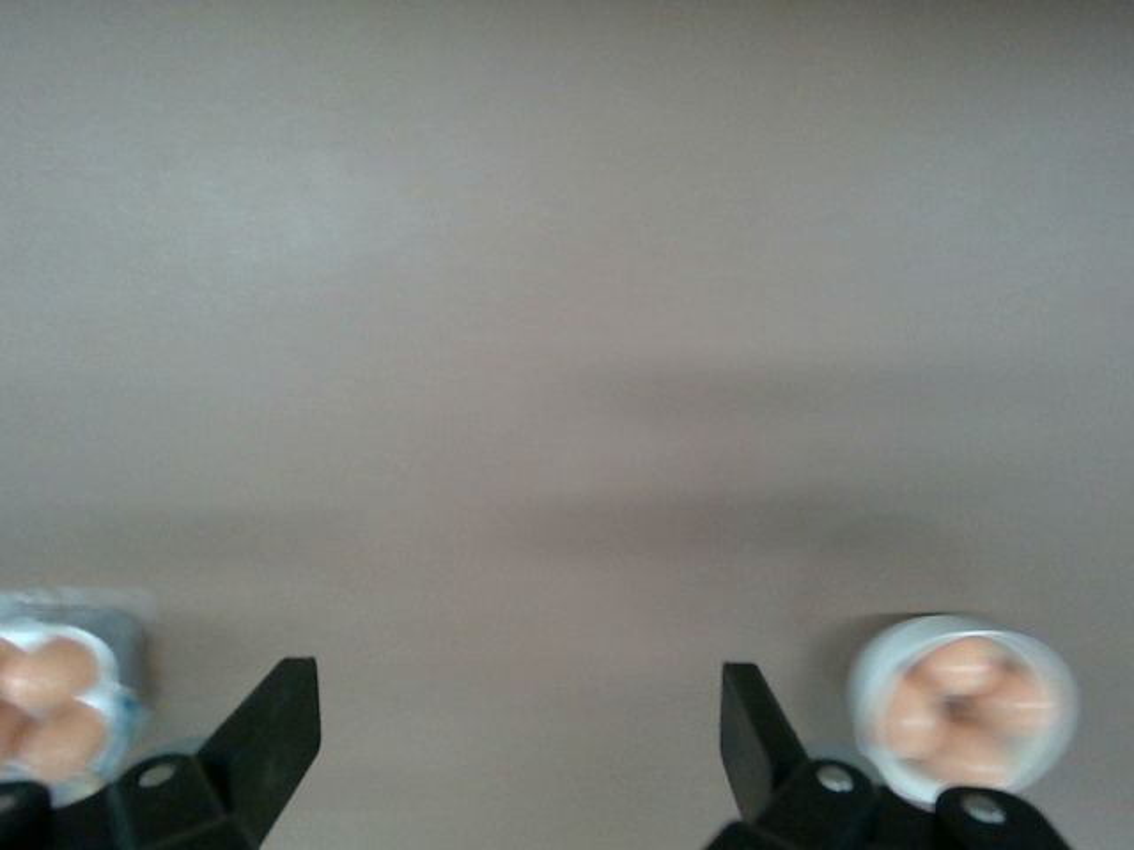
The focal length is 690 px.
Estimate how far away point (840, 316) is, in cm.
41.1
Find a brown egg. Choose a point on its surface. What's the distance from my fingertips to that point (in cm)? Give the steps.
Where the fingertips would meet: at (526, 677), depth ≈ 16.4 cm
Brown egg: at (57, 672), depth ≈ 39.9 cm
Forward = object depth - fingertip depth = 39.9 - 16.4 = 23.5 cm
Right of the fingertips ≈ -29.1 cm
Down from the fingertips ≈ 8.4 cm
Distance = sqrt(forward^2 + right^2 + down^2) = sqrt(23.5^2 + (-29.1)^2 + 8.4^2) = 38.3 cm
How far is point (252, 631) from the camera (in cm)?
44.6
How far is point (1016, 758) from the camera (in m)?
0.429
